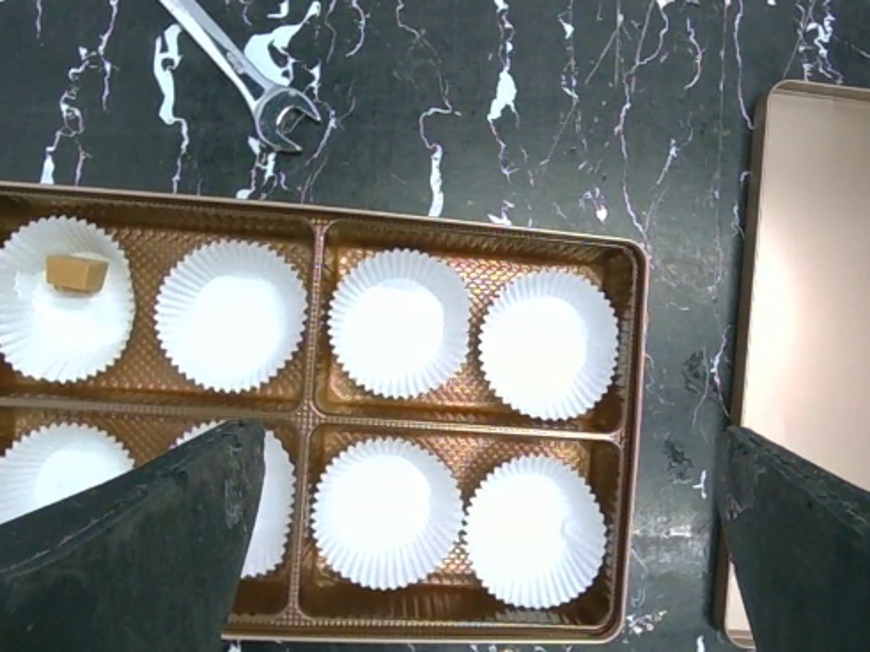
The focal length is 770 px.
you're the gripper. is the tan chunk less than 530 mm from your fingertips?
Yes
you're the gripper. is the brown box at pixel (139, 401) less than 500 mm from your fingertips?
Yes
